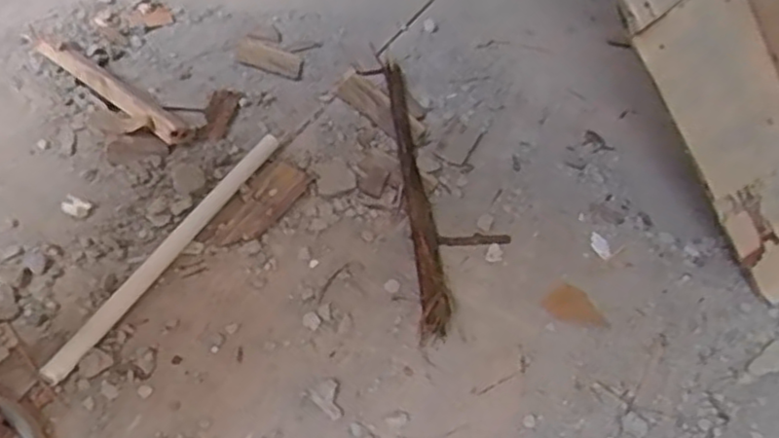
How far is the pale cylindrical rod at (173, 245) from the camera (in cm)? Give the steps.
Endpoints: (277, 139), (45, 381)
Real size ≈ 35.7 cm
Size in pixels = √((277 - 45)² + (381 - 139)²) = 335 px
Focal length ≈ 700 px
Depth = focal length · real size / size in pixels = 700 · 35.7 / 335 = 74.6 cm
